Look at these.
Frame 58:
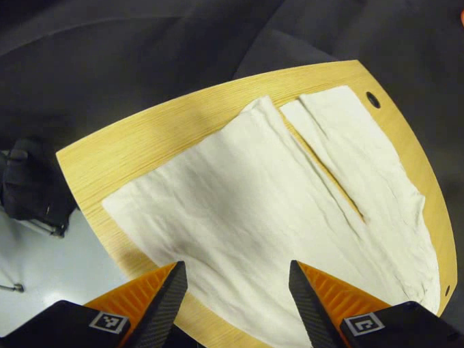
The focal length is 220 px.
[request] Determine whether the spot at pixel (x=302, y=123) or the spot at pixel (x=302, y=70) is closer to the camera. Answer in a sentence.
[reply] The spot at pixel (x=302, y=123) is closest.
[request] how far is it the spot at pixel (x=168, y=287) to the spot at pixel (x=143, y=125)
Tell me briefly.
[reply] Approximately 7.7 in.
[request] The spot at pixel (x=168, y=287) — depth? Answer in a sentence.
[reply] The depth is 4.2 in.
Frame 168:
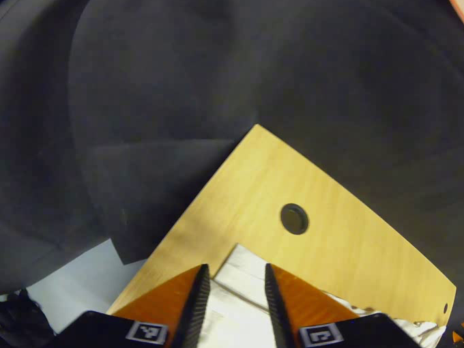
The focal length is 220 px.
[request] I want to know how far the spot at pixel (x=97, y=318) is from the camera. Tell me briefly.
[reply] 2.4 in from the camera.
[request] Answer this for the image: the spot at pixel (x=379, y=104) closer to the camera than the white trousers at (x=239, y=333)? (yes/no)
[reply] No
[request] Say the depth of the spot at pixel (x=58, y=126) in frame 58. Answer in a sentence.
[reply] The spot at pixel (x=58, y=126) in frame 58 sits about 21.2 in away.
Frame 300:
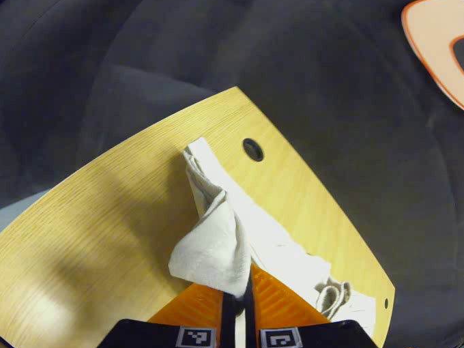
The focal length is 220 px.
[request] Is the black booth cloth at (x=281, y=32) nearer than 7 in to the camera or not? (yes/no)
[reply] No
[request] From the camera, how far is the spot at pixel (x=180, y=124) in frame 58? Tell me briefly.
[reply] Maybe 9.8 in.
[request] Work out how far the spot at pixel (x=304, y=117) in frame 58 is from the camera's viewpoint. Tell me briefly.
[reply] 12.6 in or so.
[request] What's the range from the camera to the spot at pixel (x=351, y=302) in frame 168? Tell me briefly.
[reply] Roughly 10.5 in from the viewpoint.
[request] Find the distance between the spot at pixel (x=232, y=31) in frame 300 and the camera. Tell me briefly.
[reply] 14.1 in, roughly.
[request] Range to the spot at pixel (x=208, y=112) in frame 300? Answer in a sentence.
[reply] I'd estimate 16.0 in.
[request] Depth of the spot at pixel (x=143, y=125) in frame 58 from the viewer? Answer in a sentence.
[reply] It's roughly 9.1 in from the lens.
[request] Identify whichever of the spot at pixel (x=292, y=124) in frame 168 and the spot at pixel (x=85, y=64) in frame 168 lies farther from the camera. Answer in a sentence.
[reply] The spot at pixel (x=292, y=124) in frame 168 is more distant.
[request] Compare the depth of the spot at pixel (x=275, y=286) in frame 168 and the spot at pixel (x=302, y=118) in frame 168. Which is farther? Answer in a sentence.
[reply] My answer is the spot at pixel (x=302, y=118) in frame 168.
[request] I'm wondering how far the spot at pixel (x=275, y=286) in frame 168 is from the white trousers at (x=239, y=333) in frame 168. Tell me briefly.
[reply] Around 6.2 in.
